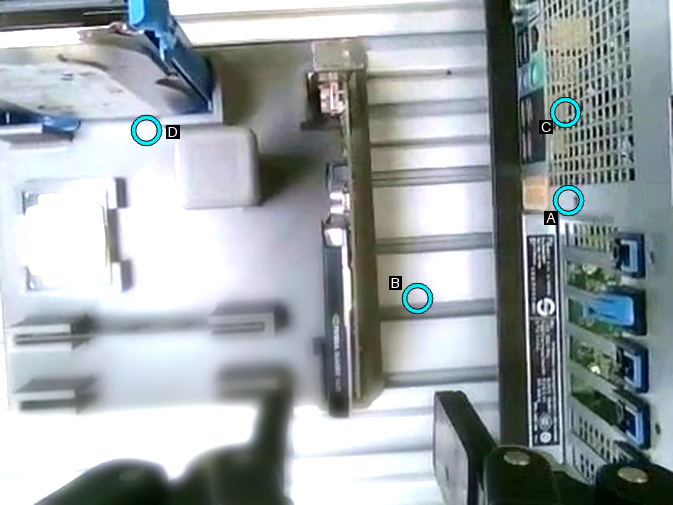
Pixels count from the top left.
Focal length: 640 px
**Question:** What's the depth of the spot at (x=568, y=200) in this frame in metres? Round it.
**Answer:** 0.29 meters

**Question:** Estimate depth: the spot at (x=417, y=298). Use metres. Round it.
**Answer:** 0.38 meters

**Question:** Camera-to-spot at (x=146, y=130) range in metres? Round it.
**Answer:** 0.36 meters

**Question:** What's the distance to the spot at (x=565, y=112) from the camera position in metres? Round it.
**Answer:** 0.29 meters

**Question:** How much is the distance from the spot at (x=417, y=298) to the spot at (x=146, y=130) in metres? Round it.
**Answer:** 0.18 meters

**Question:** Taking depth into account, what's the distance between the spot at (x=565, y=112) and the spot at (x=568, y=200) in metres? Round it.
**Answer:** 0.04 meters

